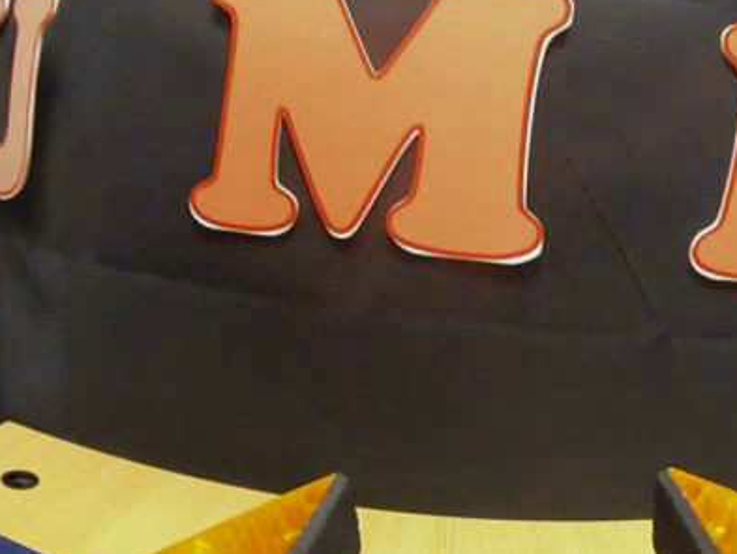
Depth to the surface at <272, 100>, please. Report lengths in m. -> 0.581
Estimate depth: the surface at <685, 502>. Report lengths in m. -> 0.116
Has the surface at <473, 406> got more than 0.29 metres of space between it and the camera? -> Yes.
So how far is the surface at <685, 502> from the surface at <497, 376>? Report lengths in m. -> 0.517
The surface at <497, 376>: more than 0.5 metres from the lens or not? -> Yes.
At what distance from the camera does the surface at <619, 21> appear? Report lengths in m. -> 0.509
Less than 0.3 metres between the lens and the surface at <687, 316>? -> No.
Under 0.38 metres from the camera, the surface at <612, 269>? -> No.
